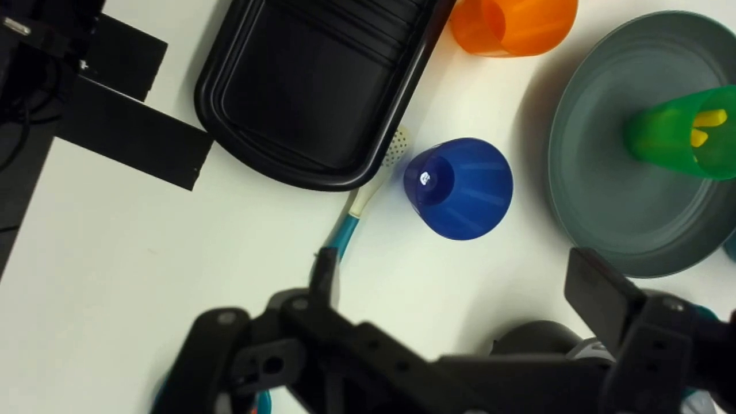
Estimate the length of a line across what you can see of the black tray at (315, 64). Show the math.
True size ≈ 15.4 cm
Opposite edges: (222, 24), (404, 108)
Size in the image = √((404 - 222)² + (108 - 24)²) = 200 px
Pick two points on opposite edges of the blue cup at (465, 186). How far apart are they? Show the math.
True size ≈ 8.0 cm
Opposite edges: (417, 213), (507, 163)
Size in the image = √((507 - 417)² + (213 - 163)²) = 103 px
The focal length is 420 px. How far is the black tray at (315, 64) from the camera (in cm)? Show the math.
Depth = focal length × true size / size in the image = 420 × 15.4 / 200 = 32.3 cm
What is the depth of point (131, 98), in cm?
33.4
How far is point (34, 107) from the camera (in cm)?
33.4
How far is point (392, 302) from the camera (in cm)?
41.5
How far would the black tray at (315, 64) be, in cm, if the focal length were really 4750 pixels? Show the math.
Depth = focal length × true size / size in the image = 4750 × 15.4 / 200 = 365.8 cm
